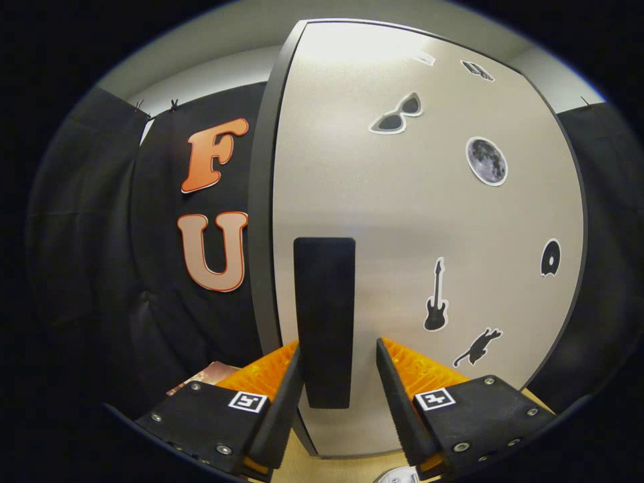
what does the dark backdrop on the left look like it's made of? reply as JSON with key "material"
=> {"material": "fabric"}
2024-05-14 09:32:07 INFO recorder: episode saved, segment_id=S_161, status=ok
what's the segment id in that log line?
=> S_161
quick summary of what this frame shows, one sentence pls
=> A wrist or gripper camera view of a pale panel with a black vertical handle-like bar and various stickers, with dark fabric and big letters F and U to the left and the gripper's jaws at the bottom.
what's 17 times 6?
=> 102
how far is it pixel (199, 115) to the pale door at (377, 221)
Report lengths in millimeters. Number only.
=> 1040
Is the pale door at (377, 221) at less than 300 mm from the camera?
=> yep
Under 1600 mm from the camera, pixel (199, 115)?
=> yep
